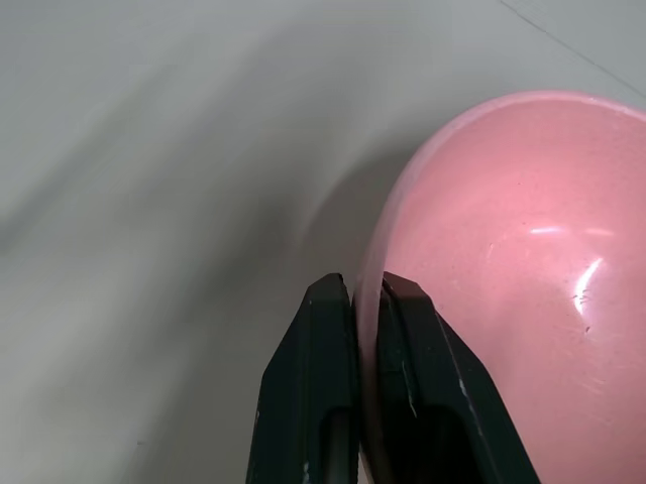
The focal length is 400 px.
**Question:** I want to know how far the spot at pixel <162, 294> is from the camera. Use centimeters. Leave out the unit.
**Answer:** 12.6

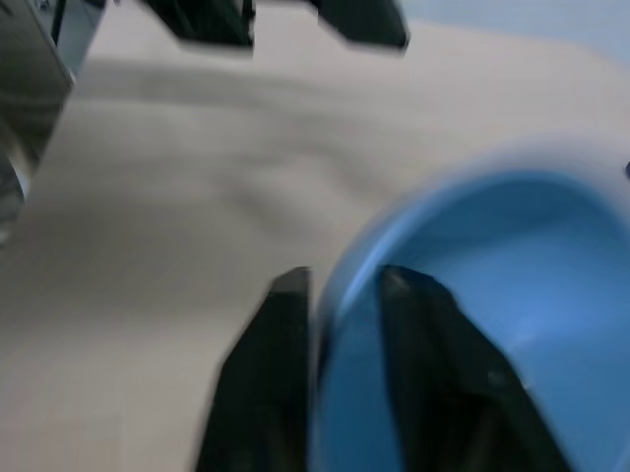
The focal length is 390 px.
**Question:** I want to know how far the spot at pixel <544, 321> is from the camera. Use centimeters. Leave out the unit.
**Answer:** 13.1

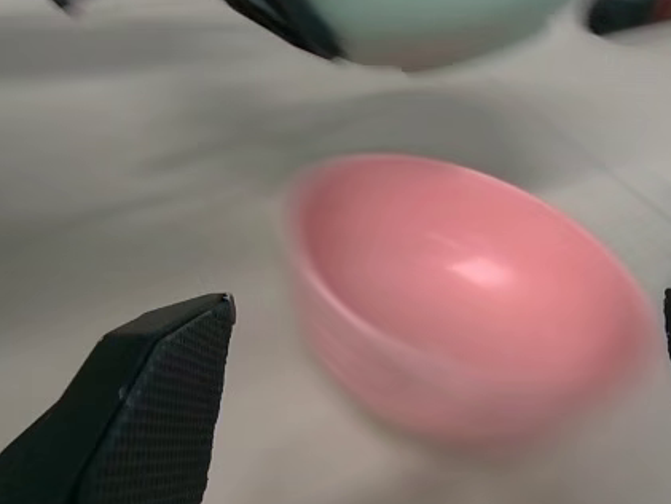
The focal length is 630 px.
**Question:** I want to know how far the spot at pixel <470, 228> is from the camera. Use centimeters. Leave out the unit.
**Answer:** 27.4

